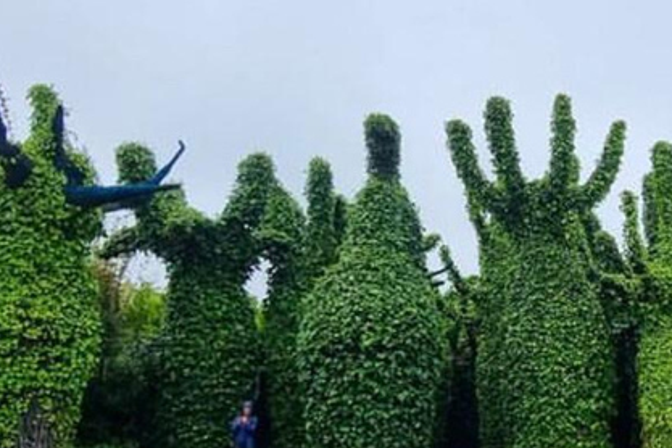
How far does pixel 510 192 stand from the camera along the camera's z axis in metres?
11.4

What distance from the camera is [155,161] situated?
12569 millimetres

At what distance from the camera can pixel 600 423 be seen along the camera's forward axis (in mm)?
10723

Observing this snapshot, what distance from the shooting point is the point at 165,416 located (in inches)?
472

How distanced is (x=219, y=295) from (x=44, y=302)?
2951 millimetres

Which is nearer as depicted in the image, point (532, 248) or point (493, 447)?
point (532, 248)

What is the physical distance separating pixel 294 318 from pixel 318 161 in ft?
8.42

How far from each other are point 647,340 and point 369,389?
4.01m

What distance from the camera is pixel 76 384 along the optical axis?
1002 centimetres

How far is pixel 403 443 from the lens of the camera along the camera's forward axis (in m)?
10.3

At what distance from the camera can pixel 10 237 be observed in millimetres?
9879

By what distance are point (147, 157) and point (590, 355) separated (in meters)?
7.17

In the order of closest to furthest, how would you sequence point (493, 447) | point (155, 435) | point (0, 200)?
point (0, 200)
point (155, 435)
point (493, 447)

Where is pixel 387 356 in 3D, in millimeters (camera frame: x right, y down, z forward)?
(683, 1738, 10412)

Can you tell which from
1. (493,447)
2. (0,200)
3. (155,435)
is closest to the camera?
(0,200)

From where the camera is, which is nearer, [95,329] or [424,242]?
[95,329]

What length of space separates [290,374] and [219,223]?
2.56 meters

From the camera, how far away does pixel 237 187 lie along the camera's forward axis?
40.8ft

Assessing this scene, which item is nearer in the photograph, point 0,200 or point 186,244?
point 0,200

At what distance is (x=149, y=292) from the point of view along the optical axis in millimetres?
17723

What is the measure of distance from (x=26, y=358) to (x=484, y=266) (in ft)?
27.2

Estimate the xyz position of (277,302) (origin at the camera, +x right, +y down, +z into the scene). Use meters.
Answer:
(-0.90, 1.24, 12.83)

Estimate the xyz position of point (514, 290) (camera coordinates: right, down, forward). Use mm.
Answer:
(2623, 983, 11468)
